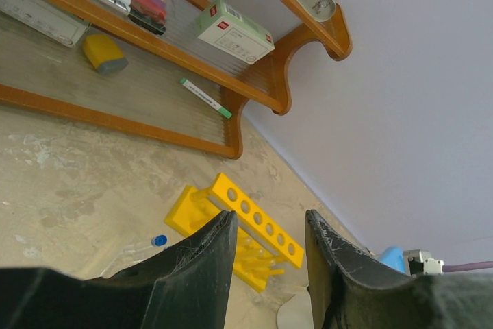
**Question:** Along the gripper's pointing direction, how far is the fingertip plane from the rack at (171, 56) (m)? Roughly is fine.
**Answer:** about 0.27 m

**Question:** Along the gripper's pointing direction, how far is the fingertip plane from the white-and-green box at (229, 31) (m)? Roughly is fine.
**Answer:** about 0.34 m

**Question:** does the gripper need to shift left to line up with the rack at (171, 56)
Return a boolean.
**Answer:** true

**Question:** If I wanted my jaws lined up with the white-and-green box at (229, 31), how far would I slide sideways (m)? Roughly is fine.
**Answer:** left: 0.07 m

